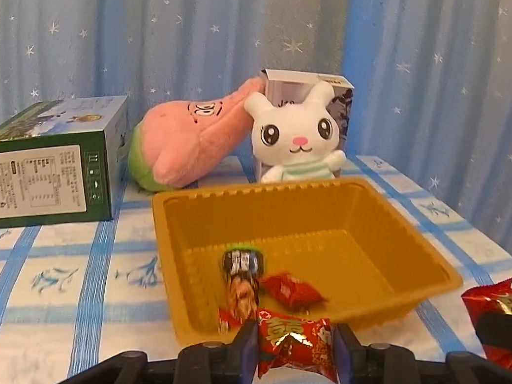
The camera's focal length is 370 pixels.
> Before I do anything, I need to know how wide the small red candy at column 290, row 290 is. A rough figure will do.
Around 0.03 meters.
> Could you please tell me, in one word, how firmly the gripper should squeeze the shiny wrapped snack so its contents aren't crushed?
Gently
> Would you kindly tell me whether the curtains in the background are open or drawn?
Drawn closed
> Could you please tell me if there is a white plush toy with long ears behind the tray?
Yes, there is.
